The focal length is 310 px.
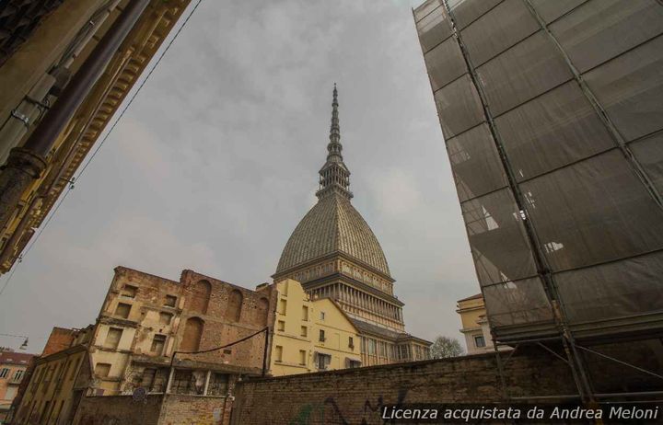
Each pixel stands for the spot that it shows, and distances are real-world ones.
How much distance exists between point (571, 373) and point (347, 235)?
222 ft

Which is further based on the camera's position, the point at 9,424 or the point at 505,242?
the point at 9,424

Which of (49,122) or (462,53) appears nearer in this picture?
(49,122)

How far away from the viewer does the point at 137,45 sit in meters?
11.6

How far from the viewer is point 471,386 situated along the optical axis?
8.93m

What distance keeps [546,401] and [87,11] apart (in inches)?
498

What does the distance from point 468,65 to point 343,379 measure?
15140 mm

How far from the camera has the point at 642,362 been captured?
7469 millimetres

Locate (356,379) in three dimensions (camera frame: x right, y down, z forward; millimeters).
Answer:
(919, 6064, 11359)

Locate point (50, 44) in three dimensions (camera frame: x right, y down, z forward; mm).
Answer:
(-4163, -2487, 4633)

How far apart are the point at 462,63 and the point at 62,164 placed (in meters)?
18.4

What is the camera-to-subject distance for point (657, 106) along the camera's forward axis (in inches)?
352

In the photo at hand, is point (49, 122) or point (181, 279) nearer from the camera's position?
point (49, 122)

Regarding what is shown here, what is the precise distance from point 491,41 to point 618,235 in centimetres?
1017

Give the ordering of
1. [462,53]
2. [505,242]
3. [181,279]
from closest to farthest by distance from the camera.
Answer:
[505,242] < [462,53] < [181,279]

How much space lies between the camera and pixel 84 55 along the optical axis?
814cm

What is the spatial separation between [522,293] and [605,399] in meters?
2.84

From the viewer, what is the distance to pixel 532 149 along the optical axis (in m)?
10.9

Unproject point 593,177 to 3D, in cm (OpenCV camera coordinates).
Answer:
(781, -106, 933)

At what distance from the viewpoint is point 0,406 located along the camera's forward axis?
54.4m

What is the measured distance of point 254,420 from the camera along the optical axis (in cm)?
1420

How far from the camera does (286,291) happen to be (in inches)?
1358

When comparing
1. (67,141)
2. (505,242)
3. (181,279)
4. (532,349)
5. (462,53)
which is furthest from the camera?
(181,279)
